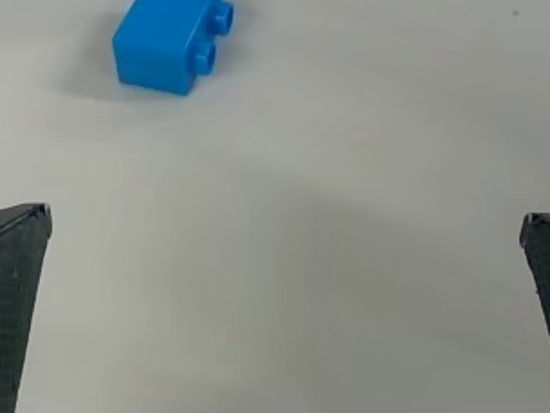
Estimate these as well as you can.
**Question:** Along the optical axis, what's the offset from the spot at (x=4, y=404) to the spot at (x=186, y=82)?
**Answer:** About 9.6 cm.

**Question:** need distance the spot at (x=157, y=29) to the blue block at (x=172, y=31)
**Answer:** That's roughly 0.4 cm.

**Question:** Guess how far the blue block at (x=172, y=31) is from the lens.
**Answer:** It's 18.1 cm away.

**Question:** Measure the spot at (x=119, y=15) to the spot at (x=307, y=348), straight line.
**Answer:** roughly 11.6 cm

